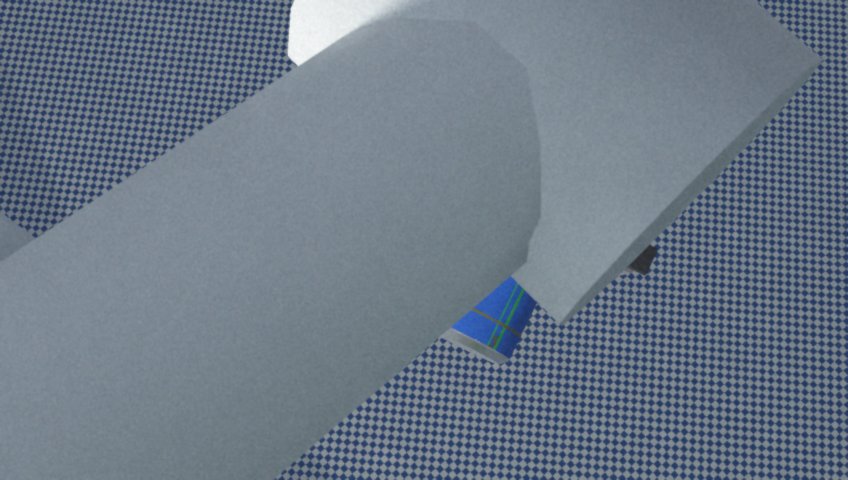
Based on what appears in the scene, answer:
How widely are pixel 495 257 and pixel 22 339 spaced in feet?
0.351

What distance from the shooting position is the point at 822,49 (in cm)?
178.7

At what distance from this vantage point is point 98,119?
174.8 cm

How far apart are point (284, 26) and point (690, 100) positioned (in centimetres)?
162.0

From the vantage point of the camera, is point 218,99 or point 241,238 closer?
point 241,238

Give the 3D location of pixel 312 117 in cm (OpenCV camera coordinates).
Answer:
(-2.5, -2.7, 23.3)

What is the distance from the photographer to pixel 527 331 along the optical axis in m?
1.654

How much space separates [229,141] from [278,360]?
2.04 inches

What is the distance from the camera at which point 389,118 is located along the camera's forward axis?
23.4cm

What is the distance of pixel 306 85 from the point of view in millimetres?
242

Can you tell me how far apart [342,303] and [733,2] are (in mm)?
123

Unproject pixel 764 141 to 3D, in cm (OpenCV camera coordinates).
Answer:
(57.1, -16.5, 174.1)

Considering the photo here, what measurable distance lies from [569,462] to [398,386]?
0.947 ft

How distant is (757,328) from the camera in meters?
1.657

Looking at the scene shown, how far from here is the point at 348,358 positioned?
0.743ft

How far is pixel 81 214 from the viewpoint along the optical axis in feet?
0.755

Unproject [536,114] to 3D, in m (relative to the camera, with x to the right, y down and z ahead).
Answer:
(0.027, -0.030, 0.246)

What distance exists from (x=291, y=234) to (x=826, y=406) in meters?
1.574

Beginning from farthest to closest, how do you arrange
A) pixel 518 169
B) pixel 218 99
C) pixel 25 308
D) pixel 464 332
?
pixel 218 99 > pixel 464 332 > pixel 518 169 > pixel 25 308

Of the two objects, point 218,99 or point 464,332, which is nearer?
point 464,332

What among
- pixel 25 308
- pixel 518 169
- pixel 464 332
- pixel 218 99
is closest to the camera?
pixel 25 308

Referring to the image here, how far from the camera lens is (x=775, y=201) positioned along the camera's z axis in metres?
1.714

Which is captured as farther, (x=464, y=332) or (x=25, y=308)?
(x=464, y=332)
